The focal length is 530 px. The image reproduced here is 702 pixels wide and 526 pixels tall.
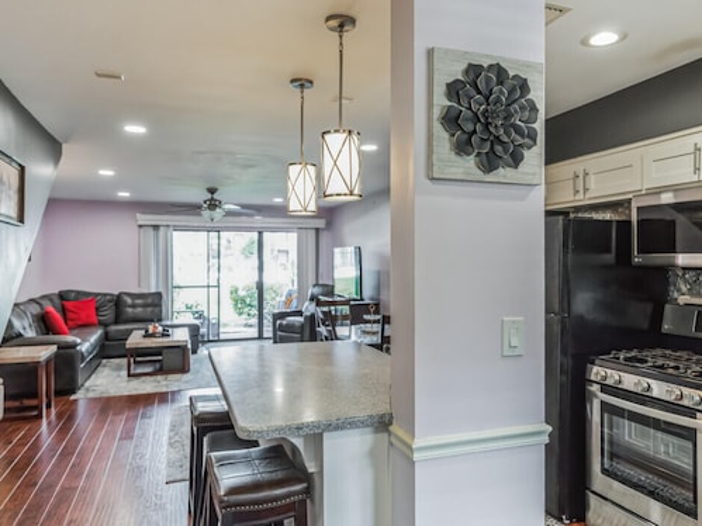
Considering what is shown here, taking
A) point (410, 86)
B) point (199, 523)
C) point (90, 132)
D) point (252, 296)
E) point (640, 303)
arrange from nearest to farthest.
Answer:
1. point (410, 86)
2. point (199, 523)
3. point (640, 303)
4. point (90, 132)
5. point (252, 296)

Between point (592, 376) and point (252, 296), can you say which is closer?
point (592, 376)

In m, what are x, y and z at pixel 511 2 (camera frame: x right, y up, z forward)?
(0.52, 0.85, 1.70)

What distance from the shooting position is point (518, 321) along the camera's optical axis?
5.56ft

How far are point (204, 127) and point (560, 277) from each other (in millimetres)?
2834

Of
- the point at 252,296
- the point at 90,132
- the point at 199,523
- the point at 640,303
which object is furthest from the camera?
the point at 252,296

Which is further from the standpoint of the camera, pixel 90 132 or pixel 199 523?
pixel 90 132

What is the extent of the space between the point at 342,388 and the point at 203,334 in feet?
26.3

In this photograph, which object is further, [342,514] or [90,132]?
[90,132]

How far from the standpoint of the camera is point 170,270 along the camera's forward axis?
30.8 feet

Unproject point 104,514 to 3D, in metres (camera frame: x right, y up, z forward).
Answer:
(-1.39, -1.43, 3.10)

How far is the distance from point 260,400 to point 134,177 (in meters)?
5.30

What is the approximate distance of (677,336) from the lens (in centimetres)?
291

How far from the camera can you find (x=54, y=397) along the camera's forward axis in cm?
568

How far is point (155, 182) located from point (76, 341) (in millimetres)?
2148

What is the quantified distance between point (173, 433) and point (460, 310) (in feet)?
11.8

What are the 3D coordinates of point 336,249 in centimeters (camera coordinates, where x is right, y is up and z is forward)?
(-23, 23, 902)

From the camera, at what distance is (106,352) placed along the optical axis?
8061 mm

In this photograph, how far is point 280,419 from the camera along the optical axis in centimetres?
173

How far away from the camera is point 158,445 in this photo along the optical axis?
424 cm

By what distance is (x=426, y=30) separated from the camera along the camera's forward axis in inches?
63.4

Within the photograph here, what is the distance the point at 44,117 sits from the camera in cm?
379

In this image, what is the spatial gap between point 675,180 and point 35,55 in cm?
329
